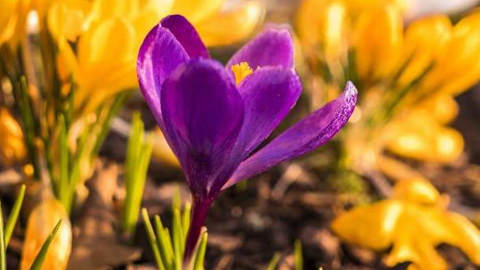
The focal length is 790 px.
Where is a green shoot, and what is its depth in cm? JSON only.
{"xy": [135, 173], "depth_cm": 25.3}
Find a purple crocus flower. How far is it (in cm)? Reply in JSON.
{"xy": [228, 109], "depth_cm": 18.4}
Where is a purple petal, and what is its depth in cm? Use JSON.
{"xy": [203, 121], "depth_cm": 18.5}
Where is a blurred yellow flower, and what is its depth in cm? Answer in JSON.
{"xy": [412, 229], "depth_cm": 28.0}
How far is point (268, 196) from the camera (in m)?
0.32
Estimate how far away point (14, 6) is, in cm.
22.6
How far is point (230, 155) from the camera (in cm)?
19.6
